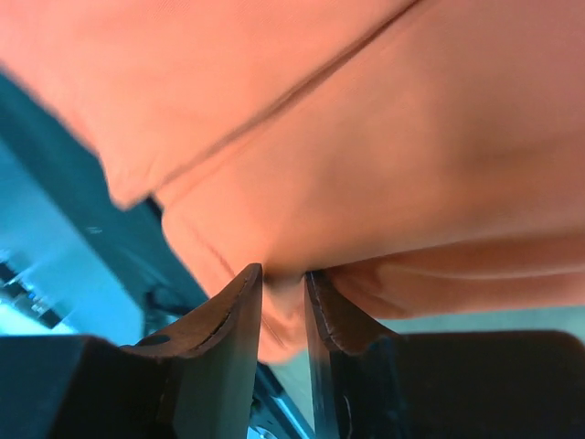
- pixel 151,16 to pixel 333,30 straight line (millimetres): 66
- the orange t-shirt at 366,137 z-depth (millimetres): 108
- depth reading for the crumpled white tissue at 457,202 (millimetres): no crumpled white tissue in this image
